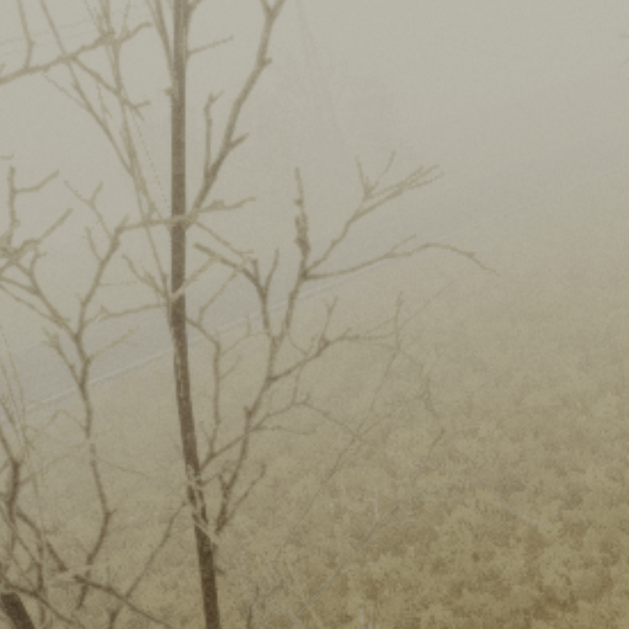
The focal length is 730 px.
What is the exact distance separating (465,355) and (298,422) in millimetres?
4082

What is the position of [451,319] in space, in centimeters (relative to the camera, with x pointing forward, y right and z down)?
(1919, 374, 14)

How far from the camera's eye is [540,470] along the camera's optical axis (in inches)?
432

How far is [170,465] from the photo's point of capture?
53.2 ft

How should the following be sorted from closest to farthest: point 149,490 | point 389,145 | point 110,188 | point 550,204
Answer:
point 149,490
point 550,204
point 389,145
point 110,188

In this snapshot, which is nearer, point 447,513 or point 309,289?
point 447,513

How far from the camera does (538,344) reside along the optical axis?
16.0 metres

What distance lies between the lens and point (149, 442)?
17.0 m

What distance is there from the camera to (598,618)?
826cm

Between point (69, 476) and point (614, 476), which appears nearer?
point (614, 476)

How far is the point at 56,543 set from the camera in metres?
14.4

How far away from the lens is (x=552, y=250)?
2124cm

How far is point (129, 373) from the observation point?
75.0 ft

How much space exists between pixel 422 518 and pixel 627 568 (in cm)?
325

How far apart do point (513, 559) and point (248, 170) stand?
99.8 feet

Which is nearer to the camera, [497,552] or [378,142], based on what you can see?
[497,552]

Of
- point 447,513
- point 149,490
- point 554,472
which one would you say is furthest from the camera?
point 149,490

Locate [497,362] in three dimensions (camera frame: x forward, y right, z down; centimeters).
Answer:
(1512, 394, 103)

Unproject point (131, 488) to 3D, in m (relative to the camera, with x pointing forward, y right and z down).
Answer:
(15.58, -3.60, 3.57)

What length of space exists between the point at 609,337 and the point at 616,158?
17.8m
